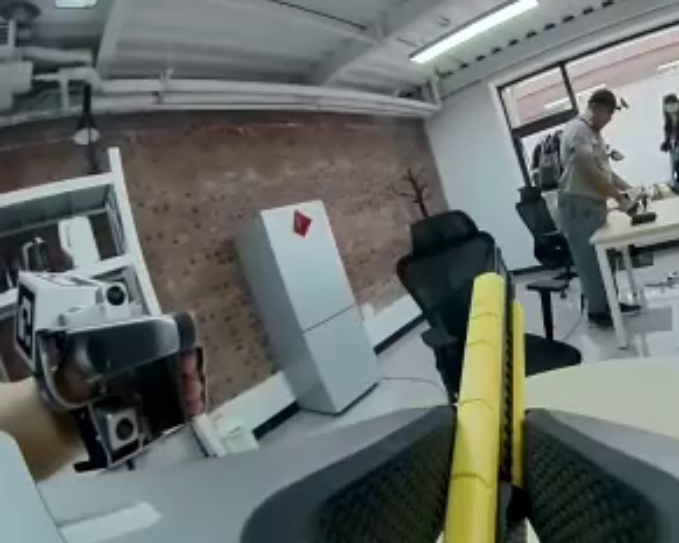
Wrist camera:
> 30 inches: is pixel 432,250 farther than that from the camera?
yes
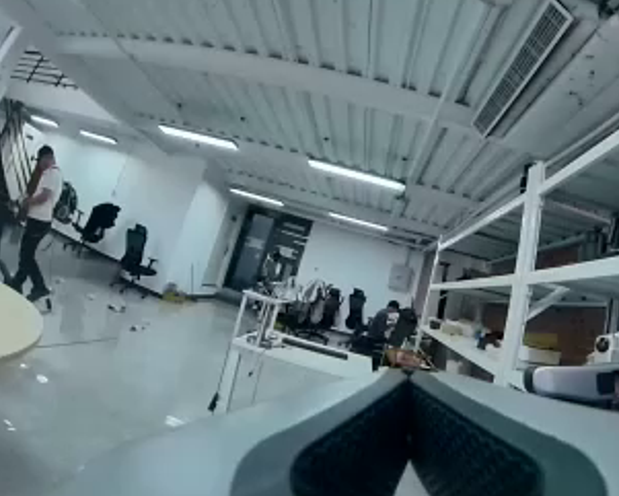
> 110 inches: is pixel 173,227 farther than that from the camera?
yes
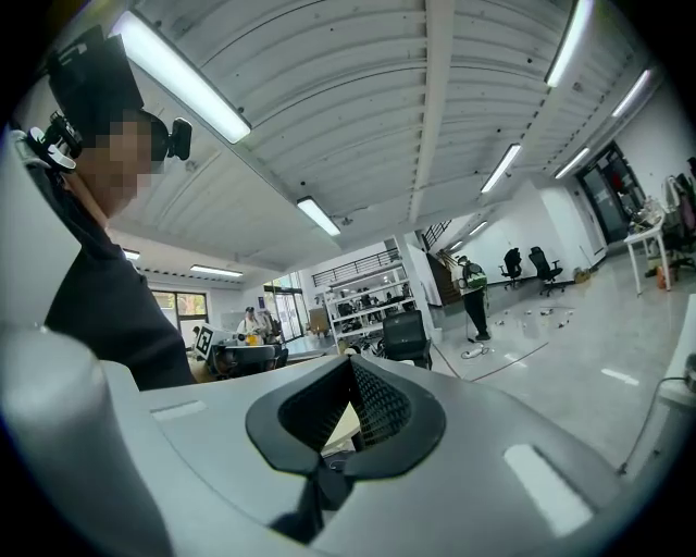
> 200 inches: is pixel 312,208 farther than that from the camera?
no
